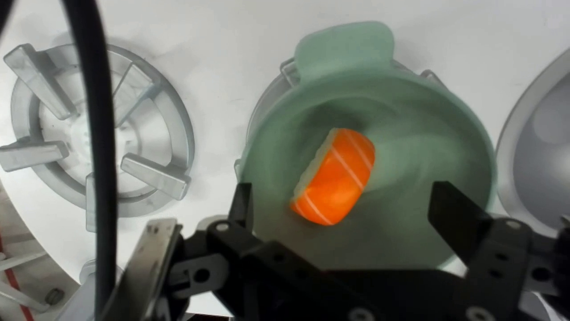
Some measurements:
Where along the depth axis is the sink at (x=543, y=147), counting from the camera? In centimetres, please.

About 21.9 centimetres.

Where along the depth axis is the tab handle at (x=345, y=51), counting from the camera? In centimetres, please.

About 12.4 centimetres.

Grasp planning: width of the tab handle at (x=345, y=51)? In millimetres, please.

It's about 16 millimetres across.

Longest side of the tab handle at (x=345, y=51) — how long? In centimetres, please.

around 3.8 centimetres

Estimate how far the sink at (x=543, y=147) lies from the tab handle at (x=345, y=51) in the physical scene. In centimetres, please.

About 18.1 centimetres, straight-line.

